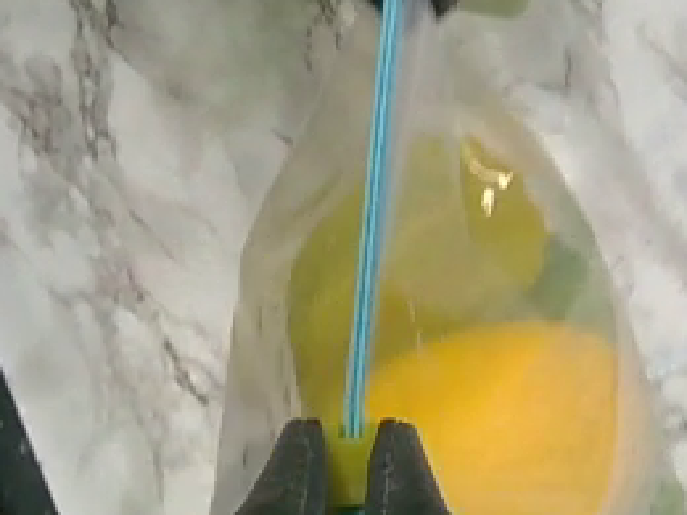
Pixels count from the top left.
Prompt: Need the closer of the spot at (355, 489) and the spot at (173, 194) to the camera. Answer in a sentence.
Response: The spot at (355, 489) is closer to the camera.

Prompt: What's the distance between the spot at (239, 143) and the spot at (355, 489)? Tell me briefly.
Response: About 315 mm.

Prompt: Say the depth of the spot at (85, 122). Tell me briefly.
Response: 439 mm or so.

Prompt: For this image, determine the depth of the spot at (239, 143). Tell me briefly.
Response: About 423 mm from the camera.

